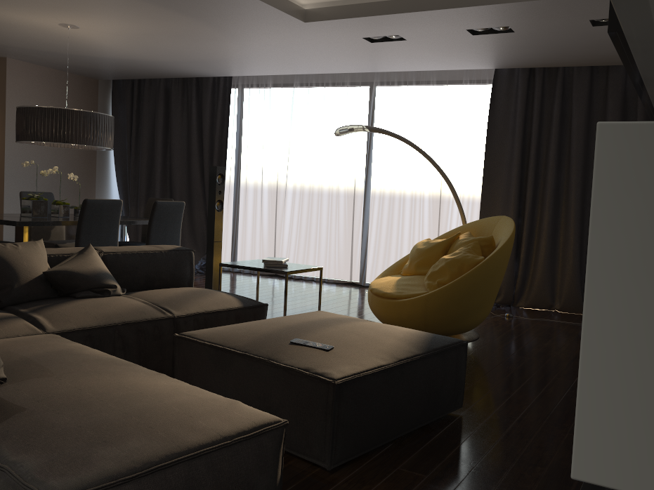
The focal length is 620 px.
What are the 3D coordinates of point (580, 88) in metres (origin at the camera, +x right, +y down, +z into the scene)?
(2.53, -1.57, 5.96)

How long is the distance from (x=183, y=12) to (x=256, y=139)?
125 inches

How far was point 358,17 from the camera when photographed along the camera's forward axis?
4830 millimetres

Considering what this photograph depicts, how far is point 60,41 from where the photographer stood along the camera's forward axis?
650 cm

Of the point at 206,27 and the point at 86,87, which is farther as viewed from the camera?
the point at 86,87

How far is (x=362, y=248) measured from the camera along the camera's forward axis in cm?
754

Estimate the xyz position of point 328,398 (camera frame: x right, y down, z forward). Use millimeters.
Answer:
(6, 595, 2416)

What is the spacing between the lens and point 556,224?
6254mm

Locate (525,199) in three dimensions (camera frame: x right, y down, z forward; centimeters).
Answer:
(210, -49, 639)

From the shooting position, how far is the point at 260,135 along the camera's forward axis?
320 inches

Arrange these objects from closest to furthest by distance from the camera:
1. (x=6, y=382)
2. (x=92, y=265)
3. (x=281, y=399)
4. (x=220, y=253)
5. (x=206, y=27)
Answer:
(x=6, y=382) → (x=281, y=399) → (x=92, y=265) → (x=220, y=253) → (x=206, y=27)

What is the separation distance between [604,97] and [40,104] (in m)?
6.65

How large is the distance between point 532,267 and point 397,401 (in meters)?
4.22

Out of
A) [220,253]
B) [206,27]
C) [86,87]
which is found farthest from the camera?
[86,87]

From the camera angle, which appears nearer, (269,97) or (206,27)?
(206,27)

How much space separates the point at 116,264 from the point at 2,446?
2.45m

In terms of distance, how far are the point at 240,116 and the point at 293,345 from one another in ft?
19.7

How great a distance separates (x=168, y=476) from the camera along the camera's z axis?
1.65 metres

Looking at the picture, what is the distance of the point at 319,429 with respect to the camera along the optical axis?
7.99 feet

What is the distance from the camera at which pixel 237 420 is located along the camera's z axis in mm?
1910

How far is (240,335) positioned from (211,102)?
584 cm

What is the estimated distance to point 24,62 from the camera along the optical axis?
776 cm
